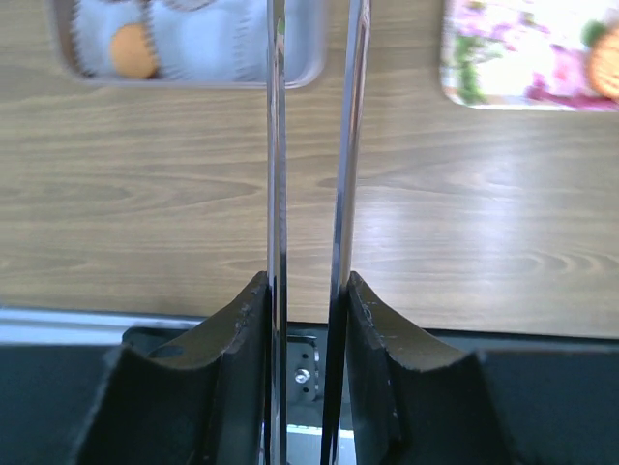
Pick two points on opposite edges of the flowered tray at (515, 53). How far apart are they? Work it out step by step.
Real span ≈ 10.3 cm
Opposite edges: (442, 55), (588, 55)
Span in the image = 588 − 442 = 146 px
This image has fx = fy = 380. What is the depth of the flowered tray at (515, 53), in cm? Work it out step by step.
Depth = focal length × real span ÷ span in the image = 380 × 10.3 ÷ 146 = 26.8 cm
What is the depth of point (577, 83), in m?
0.27
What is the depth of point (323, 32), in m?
0.28
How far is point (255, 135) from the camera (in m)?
0.31
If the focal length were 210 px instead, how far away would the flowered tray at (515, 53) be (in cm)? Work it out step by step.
Depth = focal length × real span ÷ span in the image = 210 × 10.3 ÷ 146 = 14.8 cm
